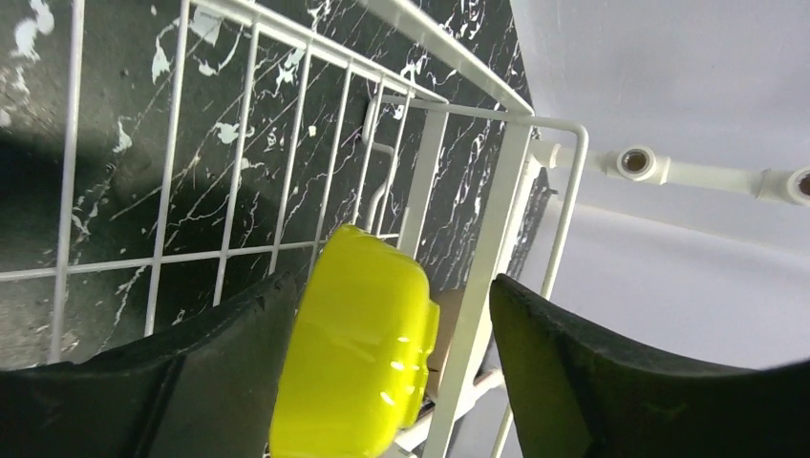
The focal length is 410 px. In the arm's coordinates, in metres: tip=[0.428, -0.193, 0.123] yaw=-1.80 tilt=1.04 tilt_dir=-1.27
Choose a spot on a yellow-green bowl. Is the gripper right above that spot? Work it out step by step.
Yellow-green bowl: at (354, 354)
Going straight down, the gripper lands at: (365, 272)
Gap right in the picture ≈ -0.019 m
Gap up in the picture ≈ -0.021 m
Picture right, in the arm's axes = (cos(yaw), sin(yaw)) = (cos(-1.80), sin(-1.80)) = (-0.227, -0.974)
Picture up, in the arm's axes = (-sin(yaw), cos(yaw)) = (0.974, -0.227)
Move = gap right · picture right + gap up · picture up = -0.019 · (-0.227, -0.974) + (-0.021) · (0.974, -0.227) = (-0.016, 0.023) m
New position = tip + move = (0.428, -0.193) + (-0.016, 0.023) = (0.412, -0.170) m
Distance to move = √((-0.016)² + 0.023²) = 0.028 m
Lined up (within 0.02 m)? 0.028 ≥ 0.02, so no
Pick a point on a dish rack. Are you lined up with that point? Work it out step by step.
Dish rack: at (506, 219)
Going straight down, the gripper lands at: (365, 272)
Gap right in the picture ≈ 0.106 m
Gap up in the picture ≈ -0.011 m, after correcting for the viewing angle (in raw pixels, the point is above the landing spot)
Picture right, in the arm's axes = (cos(yaw), sin(yaw)) = (cos(-1.80), sin(-1.80)) = (-0.227, -0.974)
Picture up, in the arm's axes = (-sin(yaw), cos(yaw)) = (0.974, -0.227)
Move = gap right · picture right + gap up · picture up = 0.106 · (-0.227, -0.974) + (-0.011) · (0.974, -0.227) = (-0.035, -0.101) m
New position = tip + move = (0.428, -0.193) + (-0.035, -0.101) = (0.393, -0.294) m
Distance to move = √((-0.035)² + (-0.101)²) = 0.107 m
Lined up (within 0.02 m)? 0.107 ≥ 0.02, so no
